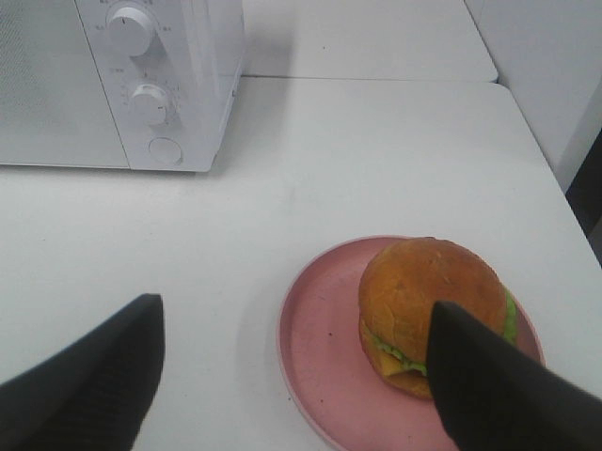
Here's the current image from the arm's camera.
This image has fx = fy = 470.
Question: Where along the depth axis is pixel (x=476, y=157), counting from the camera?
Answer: About 57.3 centimetres from the camera.

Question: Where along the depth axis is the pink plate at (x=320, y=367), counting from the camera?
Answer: About 37.7 centimetres from the camera.

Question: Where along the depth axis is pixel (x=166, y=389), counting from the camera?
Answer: About 38.0 centimetres from the camera.

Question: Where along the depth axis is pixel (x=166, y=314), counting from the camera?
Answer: About 42.6 centimetres from the camera.

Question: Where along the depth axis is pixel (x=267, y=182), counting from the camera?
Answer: About 54.2 centimetres from the camera.

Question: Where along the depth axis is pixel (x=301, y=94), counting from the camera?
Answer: About 66.6 centimetres from the camera.

